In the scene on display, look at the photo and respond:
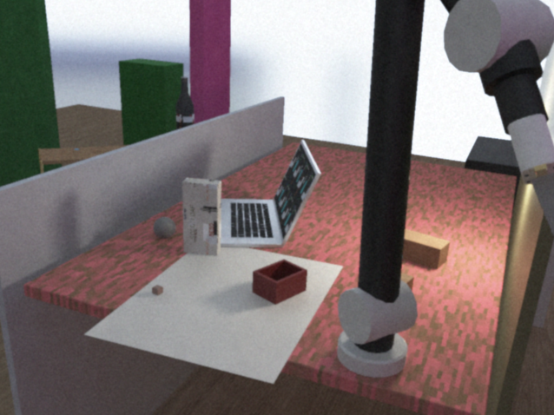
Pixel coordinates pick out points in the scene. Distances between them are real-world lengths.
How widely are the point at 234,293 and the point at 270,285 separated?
92 millimetres

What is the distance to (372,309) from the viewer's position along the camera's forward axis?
92.7cm

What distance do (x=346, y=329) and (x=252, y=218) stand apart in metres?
0.683

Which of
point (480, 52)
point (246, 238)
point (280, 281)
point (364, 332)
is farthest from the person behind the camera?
point (246, 238)

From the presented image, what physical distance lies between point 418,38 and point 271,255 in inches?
28.47

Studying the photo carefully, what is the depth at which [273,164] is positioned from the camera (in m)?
2.196

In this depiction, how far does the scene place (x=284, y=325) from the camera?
111.3cm

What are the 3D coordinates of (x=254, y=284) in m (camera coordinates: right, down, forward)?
(-0.048, 0.166, 1.220)

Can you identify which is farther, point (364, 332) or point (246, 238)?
point (246, 238)

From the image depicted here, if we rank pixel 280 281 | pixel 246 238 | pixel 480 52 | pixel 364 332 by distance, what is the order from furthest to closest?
pixel 246 238
pixel 280 281
pixel 364 332
pixel 480 52

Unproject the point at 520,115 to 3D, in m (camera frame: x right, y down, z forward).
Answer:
(0.294, -0.112, 0.680)

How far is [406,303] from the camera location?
3.150 ft

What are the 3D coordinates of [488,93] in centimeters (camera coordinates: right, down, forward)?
(27.5, -14.9, 73.5)

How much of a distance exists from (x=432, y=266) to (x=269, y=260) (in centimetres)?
40.4

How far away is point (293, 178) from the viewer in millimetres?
1615

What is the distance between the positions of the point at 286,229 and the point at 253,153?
2.950 feet

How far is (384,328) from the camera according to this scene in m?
0.940

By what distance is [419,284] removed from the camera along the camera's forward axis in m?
1.303

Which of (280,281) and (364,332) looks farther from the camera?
(280,281)

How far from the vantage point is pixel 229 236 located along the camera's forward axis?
1.486 metres

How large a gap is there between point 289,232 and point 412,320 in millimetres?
534

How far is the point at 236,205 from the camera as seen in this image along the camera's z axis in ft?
5.614

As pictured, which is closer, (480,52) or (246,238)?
(480,52)
